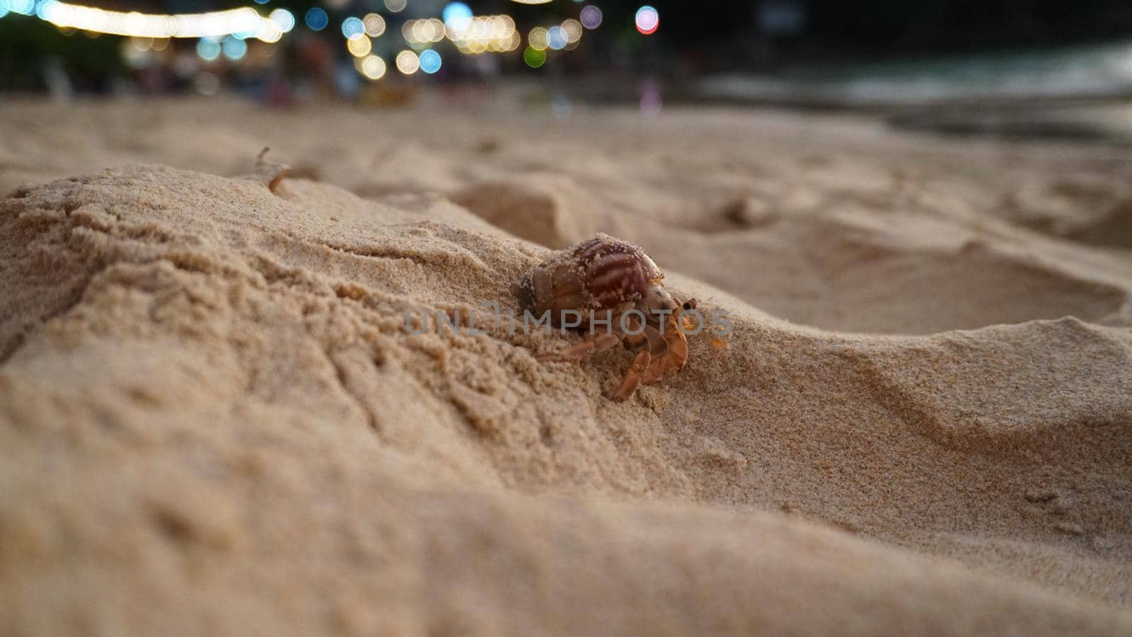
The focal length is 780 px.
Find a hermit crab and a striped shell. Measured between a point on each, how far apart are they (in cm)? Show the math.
Hermit crab: at (609, 307), depth ≈ 12.7 cm
Striped shell: at (588, 278), depth ≈ 12.5 cm
Gap across the image ≈ 0.6 cm
Depth gap = 12.7 - 12.5 = 0.2 cm
Straight-line distance = √(gap across the image² + depth gap²) = √(0.6² + 0.2²) = 0.6 cm
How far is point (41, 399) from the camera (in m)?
0.081
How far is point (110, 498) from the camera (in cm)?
7.3
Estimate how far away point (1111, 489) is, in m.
0.120
